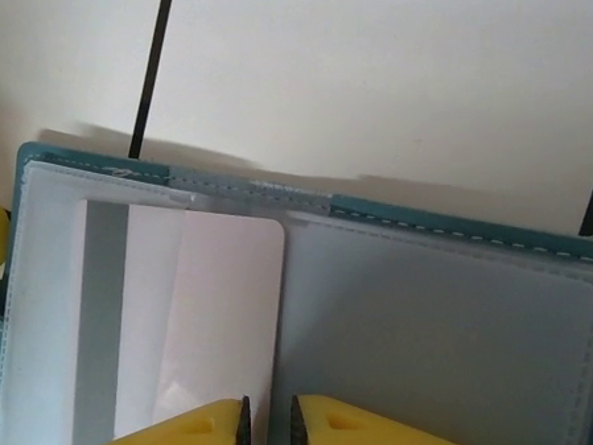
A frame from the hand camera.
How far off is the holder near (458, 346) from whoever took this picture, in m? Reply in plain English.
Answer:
The holder near (458, 346) appears at a camera distance of 0.086m.
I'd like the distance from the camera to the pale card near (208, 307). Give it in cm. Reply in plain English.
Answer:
Seen from the camera, the pale card near (208, 307) lies at a depth of 10.4cm.
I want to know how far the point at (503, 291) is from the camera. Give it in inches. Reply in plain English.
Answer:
The distance between the lens and the point at (503, 291) is 3.3in.
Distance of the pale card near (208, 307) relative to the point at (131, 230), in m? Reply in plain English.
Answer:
Taking depth into account, the point at (131, 230) and the pale card near (208, 307) are 0.026m apart.
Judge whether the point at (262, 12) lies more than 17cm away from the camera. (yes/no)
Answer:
No.
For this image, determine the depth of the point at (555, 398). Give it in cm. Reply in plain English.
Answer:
Along the camera's viewing axis, the point at (555, 398) is 8.0cm out.
